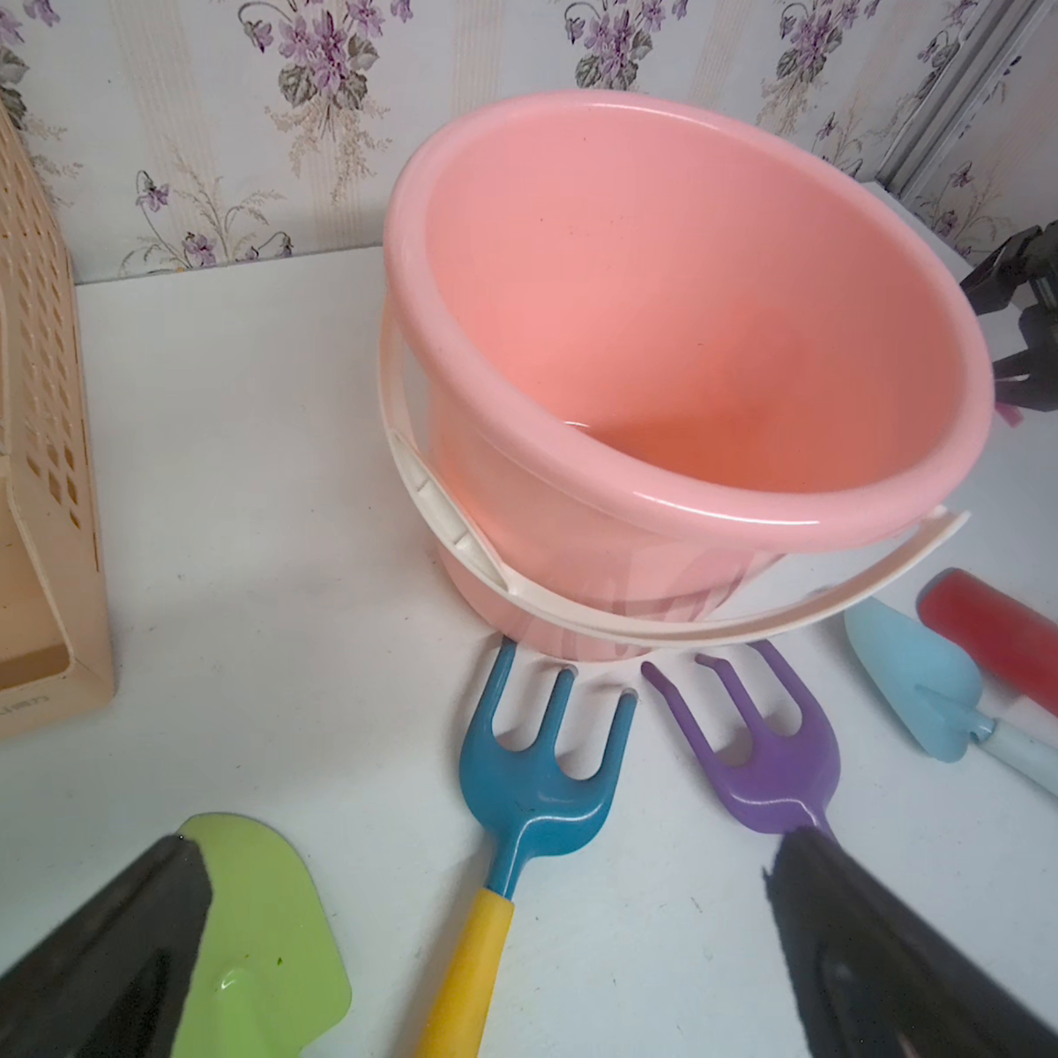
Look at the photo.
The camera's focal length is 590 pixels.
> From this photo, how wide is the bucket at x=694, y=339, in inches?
Around 8.7 inches, I'd say.
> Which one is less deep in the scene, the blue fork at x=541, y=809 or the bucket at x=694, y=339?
Pretty sure it's the blue fork.
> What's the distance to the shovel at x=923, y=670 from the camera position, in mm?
About 343 millimeters from the camera.
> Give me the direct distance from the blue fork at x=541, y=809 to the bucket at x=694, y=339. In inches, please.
Looks like 9.3 inches.
